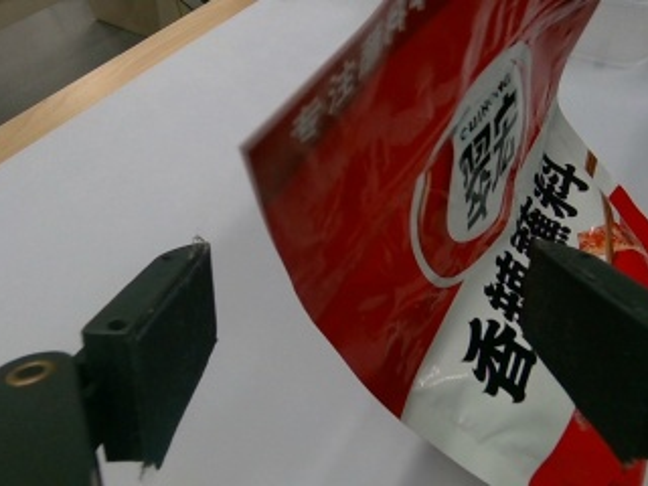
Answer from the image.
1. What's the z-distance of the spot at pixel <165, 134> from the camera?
about 340 millimeters
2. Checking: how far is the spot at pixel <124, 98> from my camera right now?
about 376 millimeters
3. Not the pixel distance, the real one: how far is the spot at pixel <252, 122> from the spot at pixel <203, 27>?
about 215 millimeters
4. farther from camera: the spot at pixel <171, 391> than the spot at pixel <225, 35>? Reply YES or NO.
NO
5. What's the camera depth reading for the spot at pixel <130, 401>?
about 68 millimeters
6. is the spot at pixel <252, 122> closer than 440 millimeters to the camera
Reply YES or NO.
YES
